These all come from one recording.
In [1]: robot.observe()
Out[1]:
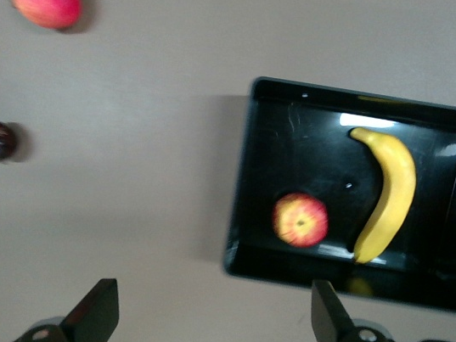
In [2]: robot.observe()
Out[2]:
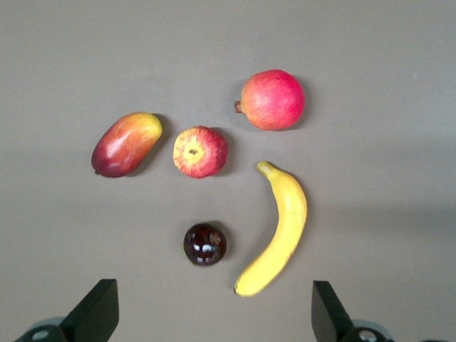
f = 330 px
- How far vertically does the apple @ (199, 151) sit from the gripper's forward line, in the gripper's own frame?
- 6.8 centimeters up.
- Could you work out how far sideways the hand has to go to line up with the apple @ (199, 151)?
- 3.4 centimeters left.
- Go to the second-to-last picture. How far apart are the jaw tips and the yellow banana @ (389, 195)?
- 35.2 centimeters.
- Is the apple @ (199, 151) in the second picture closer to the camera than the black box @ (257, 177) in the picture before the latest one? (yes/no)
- Yes.
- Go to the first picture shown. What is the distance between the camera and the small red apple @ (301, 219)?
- 42.2 centimeters.
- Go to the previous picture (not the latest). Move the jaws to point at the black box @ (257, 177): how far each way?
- 4.3 centimeters right and 2.8 centimeters up.
